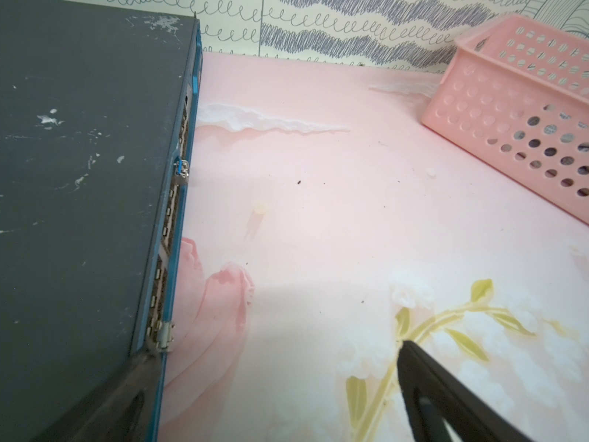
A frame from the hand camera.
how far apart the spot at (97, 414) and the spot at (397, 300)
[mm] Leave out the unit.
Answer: 170
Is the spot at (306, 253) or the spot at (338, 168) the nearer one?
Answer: spot at (306, 253)
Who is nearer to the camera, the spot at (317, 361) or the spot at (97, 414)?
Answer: spot at (97, 414)
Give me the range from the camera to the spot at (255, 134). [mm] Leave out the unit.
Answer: 252
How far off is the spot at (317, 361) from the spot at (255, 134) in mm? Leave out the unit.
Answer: 198
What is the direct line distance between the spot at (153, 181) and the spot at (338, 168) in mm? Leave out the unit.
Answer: 166
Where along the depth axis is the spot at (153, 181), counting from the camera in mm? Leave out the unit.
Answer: 142
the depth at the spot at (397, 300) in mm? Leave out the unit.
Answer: 179
